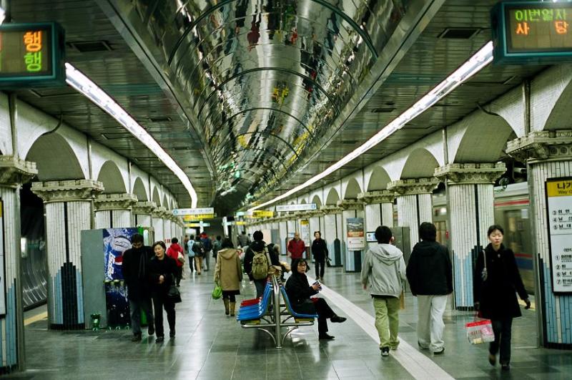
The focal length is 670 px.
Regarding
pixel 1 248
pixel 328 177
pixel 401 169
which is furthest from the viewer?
pixel 328 177

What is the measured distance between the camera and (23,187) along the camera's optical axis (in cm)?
1811

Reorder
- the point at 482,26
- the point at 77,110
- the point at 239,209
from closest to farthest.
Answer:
the point at 482,26
the point at 77,110
the point at 239,209

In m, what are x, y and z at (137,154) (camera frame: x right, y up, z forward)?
(-3.71, 0.88, 16.81)

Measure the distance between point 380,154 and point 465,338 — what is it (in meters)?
9.54

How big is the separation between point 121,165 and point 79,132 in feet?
14.0

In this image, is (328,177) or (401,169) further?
(328,177)

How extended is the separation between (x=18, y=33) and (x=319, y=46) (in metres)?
7.69

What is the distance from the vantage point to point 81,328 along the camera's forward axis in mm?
12367

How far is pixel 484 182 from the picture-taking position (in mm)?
13703

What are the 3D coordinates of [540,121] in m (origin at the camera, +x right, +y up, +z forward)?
(3.53, 0.95, 9.30)

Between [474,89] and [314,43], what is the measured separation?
3.52 metres

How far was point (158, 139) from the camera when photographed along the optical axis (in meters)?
13.7

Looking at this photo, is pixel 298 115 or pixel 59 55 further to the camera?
pixel 298 115

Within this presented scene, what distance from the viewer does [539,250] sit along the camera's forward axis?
9.36 meters

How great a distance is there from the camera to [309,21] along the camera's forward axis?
1157 cm

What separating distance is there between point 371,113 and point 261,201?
40.0 metres

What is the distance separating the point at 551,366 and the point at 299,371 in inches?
115

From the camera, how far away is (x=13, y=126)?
8977 mm

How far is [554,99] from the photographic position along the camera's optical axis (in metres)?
8.83

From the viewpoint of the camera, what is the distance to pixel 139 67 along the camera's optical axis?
776cm

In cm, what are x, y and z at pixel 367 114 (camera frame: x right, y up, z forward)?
(143, 133, 1175)

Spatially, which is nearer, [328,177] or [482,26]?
[482,26]
